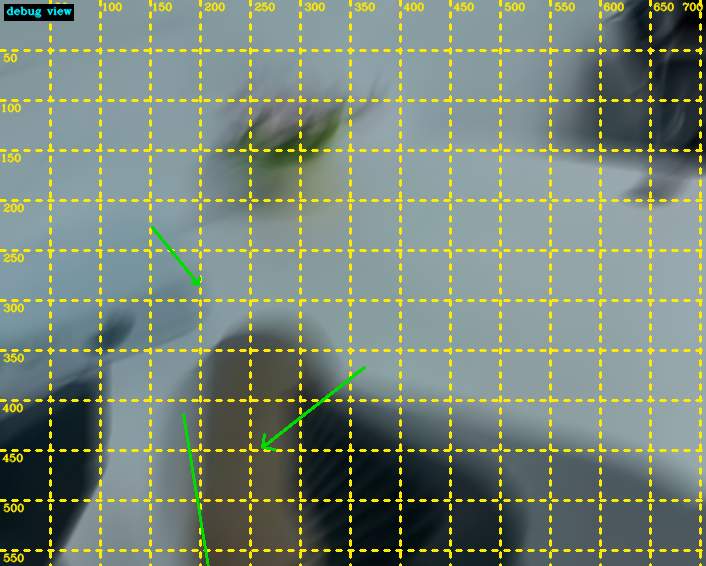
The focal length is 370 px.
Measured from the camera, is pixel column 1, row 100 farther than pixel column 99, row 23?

no

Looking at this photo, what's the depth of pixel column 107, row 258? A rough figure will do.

approx. 322 millimeters

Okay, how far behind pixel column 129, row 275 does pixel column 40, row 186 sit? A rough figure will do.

approx. 62 millimeters

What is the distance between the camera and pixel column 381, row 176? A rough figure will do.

approx. 601 millimeters

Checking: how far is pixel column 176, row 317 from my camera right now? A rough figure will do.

approx. 307 millimeters

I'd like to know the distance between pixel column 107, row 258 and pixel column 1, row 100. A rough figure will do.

approx. 263 millimeters

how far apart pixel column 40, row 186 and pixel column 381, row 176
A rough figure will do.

approx. 511 millimeters

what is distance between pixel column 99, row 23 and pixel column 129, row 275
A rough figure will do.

approx. 351 millimeters

